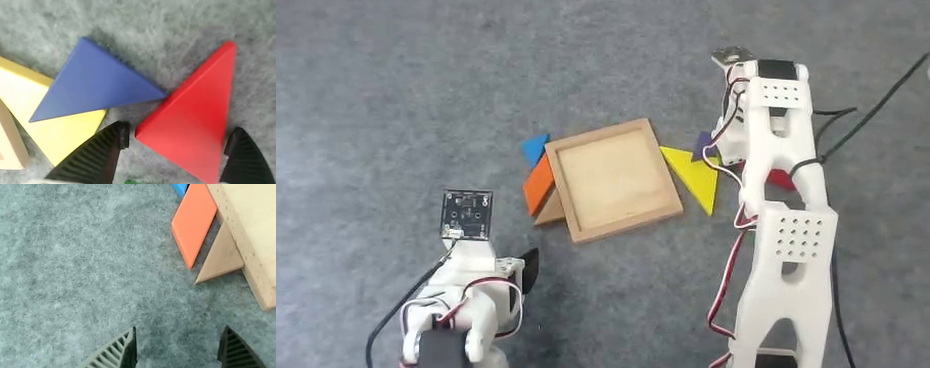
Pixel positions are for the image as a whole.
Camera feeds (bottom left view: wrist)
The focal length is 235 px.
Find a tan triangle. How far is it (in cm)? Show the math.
Position in the image: (220, 257)
Edges: (209, 252), (242, 267)
Size in pixels = sqrt((242 - 209)^2 + (267 - 252)^2) = 36 px
Physical size: about 2.2 cm
Distance = focal length * physical size / size in pixels = 235 * 2.2 / 36 = 14.4 cm
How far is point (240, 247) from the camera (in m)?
0.14
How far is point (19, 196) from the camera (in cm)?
15.8
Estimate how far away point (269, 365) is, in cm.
13.4
